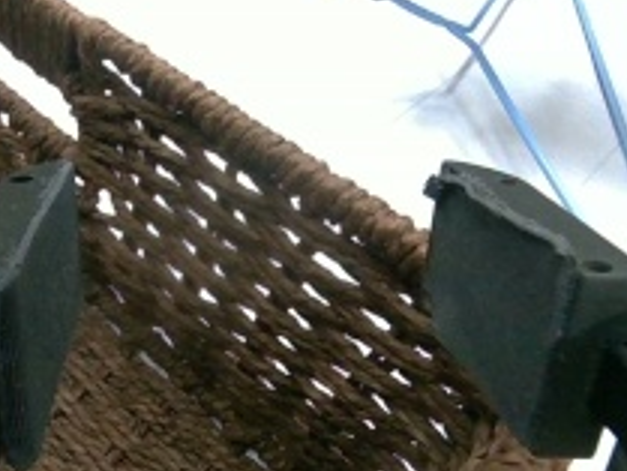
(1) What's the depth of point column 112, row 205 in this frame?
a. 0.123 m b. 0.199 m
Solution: b
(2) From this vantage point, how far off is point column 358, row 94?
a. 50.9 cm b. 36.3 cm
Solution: b
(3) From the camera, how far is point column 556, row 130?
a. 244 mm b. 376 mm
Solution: b
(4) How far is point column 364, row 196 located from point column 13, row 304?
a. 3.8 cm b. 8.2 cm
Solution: b
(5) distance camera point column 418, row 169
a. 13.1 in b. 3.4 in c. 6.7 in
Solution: a
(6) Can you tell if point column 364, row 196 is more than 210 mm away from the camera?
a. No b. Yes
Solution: a
